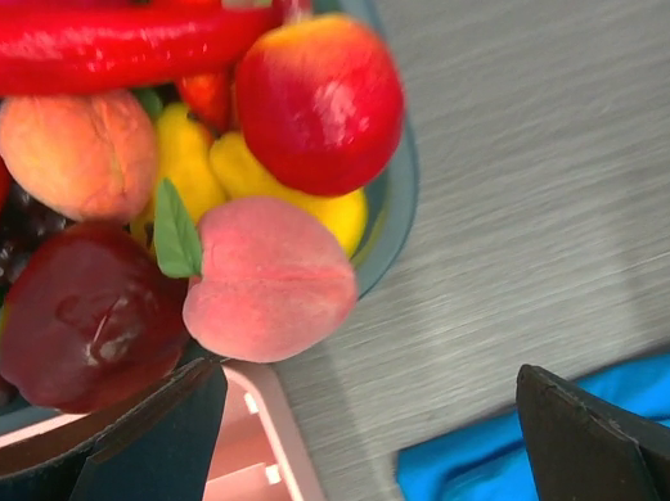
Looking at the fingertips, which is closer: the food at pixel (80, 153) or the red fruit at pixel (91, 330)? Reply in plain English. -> Of the food at pixel (80, 153) and the red fruit at pixel (91, 330), the one the claw is nearest to is the red fruit.
